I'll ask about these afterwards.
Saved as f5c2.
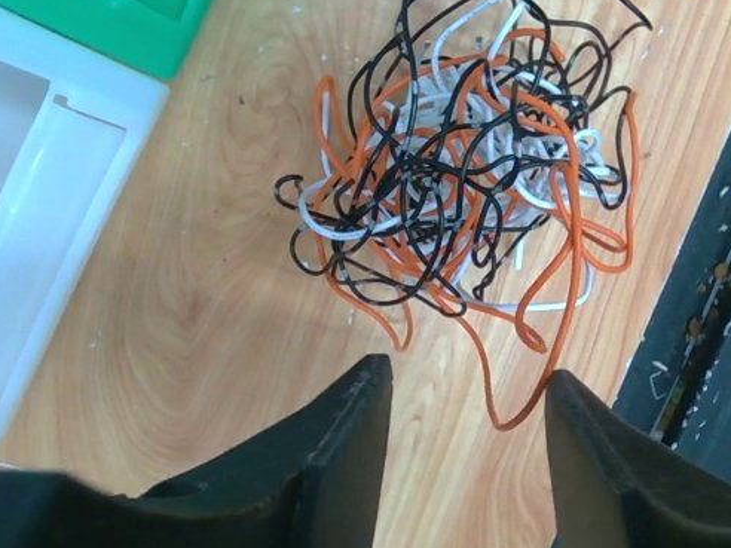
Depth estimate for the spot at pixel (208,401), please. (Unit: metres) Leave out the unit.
0.245
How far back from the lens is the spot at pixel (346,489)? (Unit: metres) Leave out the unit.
0.092
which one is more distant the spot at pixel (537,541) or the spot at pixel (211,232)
spot at pixel (537,541)
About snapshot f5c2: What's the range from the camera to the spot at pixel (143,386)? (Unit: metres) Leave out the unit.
0.241
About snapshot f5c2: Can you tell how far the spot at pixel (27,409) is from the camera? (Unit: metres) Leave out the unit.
0.240
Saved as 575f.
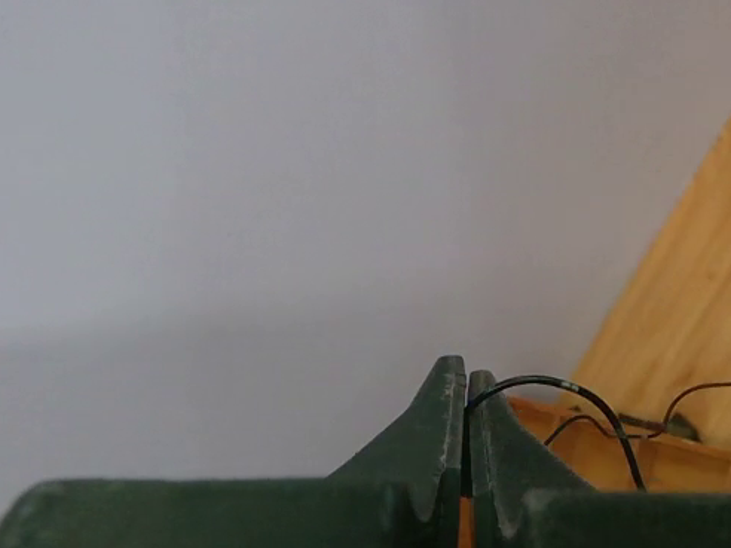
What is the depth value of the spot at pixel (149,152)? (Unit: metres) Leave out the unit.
0.516
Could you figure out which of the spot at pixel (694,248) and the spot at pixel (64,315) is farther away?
spot at pixel (694,248)
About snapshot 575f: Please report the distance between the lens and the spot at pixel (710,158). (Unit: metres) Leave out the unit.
0.645
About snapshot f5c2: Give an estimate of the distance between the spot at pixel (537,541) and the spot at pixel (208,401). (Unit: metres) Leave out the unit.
0.154
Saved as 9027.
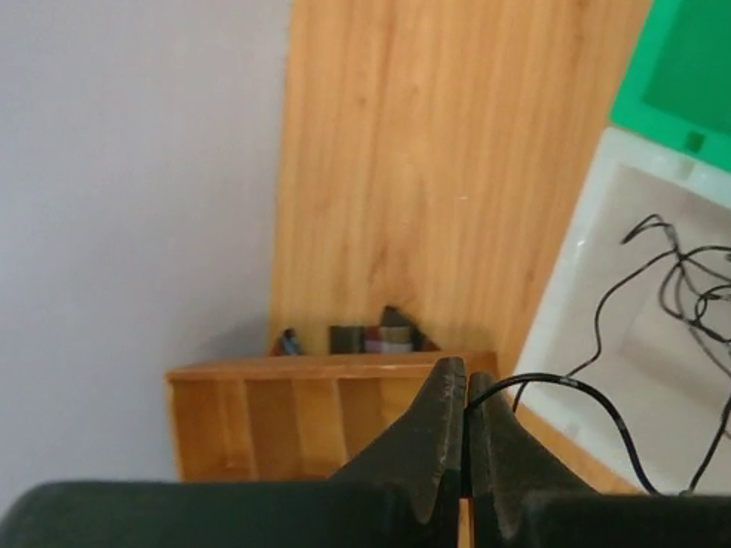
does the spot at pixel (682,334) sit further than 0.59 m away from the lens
no
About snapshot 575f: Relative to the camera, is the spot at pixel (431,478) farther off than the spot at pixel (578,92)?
no
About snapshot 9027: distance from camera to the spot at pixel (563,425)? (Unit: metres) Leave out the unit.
0.252
